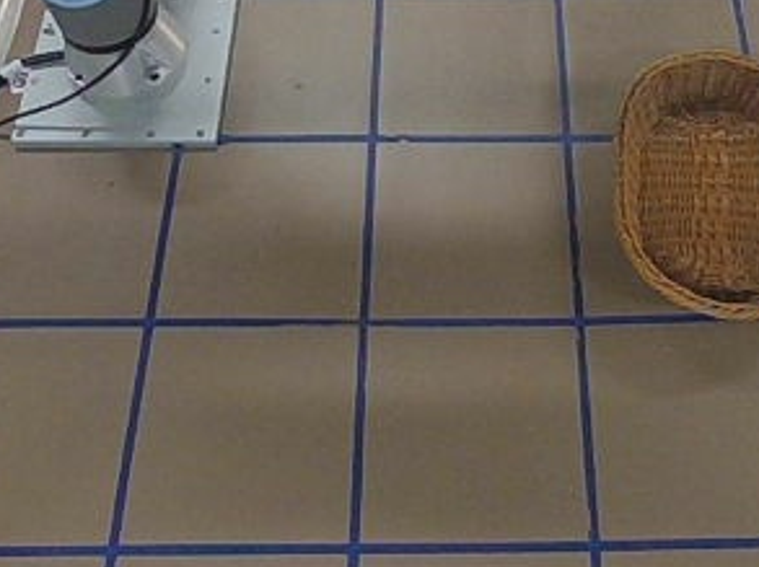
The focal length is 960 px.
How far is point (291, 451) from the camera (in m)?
0.996
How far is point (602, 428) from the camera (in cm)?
100.4
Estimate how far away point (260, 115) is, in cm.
120.5
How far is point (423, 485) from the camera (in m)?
0.978
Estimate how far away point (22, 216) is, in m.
1.129
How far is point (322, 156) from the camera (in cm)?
117.3
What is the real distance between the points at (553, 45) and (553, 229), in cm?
27.2
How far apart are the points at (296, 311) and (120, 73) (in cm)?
36.6
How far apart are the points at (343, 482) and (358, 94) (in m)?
0.484
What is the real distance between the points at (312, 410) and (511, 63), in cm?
50.9
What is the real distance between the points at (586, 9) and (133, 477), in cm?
79.5
